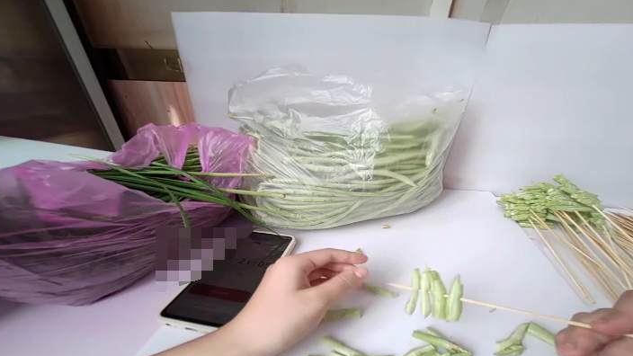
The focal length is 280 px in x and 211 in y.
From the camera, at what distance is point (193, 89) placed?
56.2cm

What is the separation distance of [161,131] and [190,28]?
24.5 centimetres

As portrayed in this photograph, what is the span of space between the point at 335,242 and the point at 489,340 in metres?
0.21

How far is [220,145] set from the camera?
0.35 metres

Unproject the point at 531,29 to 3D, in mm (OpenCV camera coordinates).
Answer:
(314, -288, 400)

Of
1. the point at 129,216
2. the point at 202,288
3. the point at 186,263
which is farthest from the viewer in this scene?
the point at 186,263

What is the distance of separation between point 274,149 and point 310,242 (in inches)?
6.76

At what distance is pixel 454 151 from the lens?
0.50 meters

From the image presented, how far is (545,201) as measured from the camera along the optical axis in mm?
376

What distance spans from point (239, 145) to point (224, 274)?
0.658ft

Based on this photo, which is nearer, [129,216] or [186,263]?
[129,216]

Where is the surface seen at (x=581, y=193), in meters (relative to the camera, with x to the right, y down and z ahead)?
(0.368, 0.029, 0.362)

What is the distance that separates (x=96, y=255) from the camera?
0.827 feet

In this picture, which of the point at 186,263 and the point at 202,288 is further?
the point at 186,263

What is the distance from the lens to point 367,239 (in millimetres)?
385

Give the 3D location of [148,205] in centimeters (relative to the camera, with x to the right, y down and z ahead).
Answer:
(-14.2, 3.2, 24.8)

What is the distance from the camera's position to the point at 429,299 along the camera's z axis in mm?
203

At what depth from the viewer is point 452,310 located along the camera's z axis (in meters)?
0.19

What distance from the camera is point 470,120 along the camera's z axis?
46.0cm

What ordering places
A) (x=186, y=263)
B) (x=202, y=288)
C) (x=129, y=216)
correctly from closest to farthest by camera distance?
(x=129, y=216), (x=202, y=288), (x=186, y=263)

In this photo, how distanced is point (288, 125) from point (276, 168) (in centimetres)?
8.5

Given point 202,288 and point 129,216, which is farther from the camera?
point 202,288

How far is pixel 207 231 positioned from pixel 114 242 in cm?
12.3
